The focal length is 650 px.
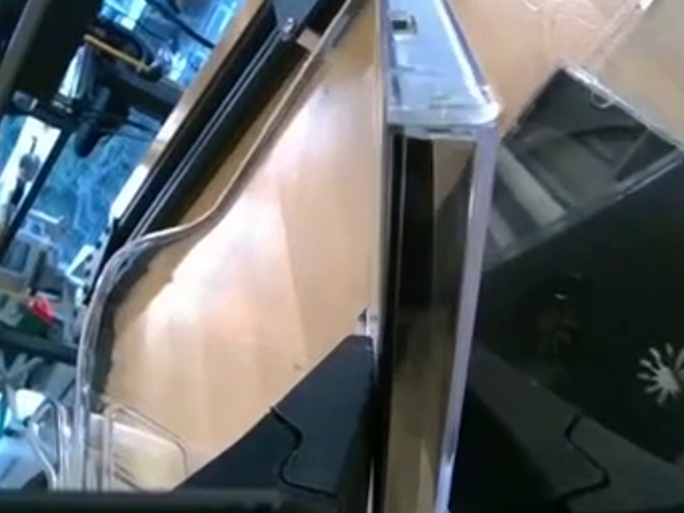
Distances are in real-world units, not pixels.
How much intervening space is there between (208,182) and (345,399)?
1.470ft

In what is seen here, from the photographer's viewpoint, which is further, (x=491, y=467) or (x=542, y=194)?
(x=542, y=194)

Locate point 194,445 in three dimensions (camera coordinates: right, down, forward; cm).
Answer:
(-8.7, 11.0, 37.7)

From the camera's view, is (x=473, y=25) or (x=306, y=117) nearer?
(x=473, y=25)

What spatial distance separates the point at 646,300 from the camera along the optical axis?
0.18 meters

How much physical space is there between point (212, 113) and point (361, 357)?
0.46m

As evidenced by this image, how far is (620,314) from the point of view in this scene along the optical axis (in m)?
0.18

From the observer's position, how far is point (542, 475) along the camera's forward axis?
0.06 m

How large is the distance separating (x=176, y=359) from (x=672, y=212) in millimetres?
338

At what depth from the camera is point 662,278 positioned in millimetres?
180

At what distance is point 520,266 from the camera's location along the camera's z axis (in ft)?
0.71

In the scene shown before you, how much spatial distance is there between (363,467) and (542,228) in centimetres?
15.7

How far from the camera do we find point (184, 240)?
0.51 metres

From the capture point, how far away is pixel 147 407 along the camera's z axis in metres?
0.45

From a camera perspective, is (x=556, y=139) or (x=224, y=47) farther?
(x=224, y=47)

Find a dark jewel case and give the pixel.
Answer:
(427, 190)

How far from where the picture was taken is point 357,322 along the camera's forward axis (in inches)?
11.59

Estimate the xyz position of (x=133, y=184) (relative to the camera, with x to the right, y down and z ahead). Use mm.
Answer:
(-205, -71, 633)
